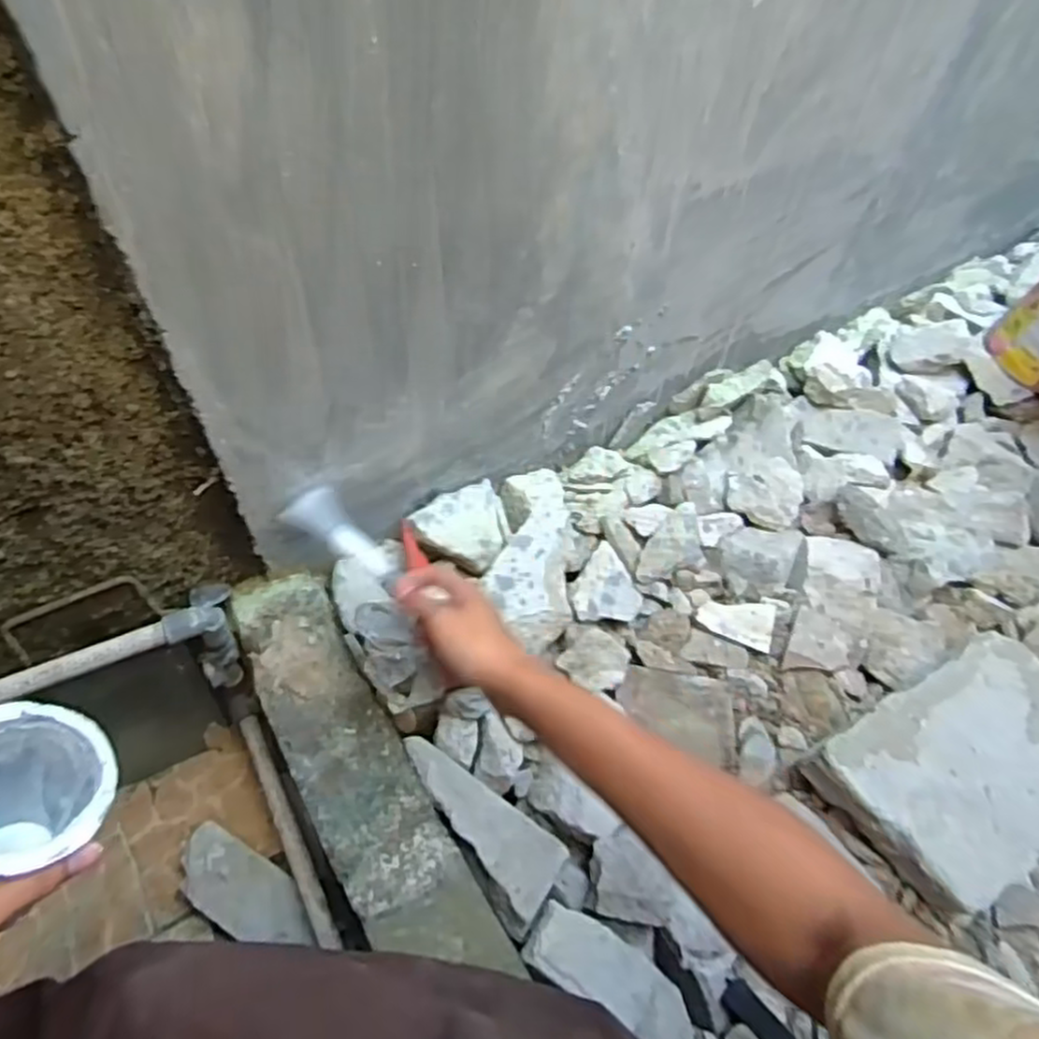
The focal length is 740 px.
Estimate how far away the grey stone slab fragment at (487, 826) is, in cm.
68.9
